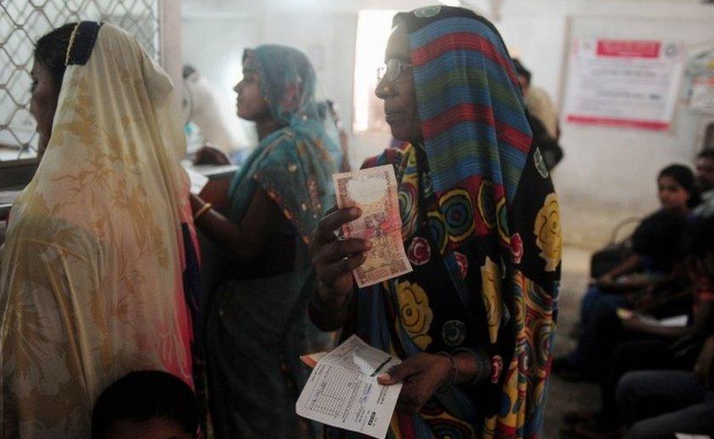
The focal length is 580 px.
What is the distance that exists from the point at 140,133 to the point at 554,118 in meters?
3.77

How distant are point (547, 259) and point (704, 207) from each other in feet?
9.45

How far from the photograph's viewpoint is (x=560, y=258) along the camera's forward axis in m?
1.27

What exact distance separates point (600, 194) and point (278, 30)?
4.03 m

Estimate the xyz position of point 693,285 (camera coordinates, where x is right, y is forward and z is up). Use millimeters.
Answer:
(1777, 2992, -351)

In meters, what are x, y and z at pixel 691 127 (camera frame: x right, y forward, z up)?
(3.25, 5.49, 0.90)

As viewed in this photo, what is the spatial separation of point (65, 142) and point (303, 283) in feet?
3.40

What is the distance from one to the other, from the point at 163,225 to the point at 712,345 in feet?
7.34

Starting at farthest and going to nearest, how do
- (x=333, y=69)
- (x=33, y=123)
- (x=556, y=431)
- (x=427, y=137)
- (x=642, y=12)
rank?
(x=333, y=69) > (x=642, y=12) > (x=556, y=431) > (x=33, y=123) > (x=427, y=137)

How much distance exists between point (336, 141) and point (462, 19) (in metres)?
1.23

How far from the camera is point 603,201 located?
5.95 meters

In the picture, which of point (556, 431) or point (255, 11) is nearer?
point (556, 431)

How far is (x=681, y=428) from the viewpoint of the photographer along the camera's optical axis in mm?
2223

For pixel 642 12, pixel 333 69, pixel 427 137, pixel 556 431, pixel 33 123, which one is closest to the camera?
pixel 427 137

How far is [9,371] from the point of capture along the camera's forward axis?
1.17 m

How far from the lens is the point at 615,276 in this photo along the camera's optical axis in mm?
3768

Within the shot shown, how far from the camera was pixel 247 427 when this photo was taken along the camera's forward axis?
206 cm

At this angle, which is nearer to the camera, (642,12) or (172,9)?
(172,9)

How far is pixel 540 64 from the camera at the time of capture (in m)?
5.85

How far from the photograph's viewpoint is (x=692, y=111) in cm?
546

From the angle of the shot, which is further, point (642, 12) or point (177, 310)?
point (642, 12)

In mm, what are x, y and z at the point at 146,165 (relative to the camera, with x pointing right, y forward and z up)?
(-488, 1348, 124)

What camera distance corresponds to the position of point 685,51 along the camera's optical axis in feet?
17.6
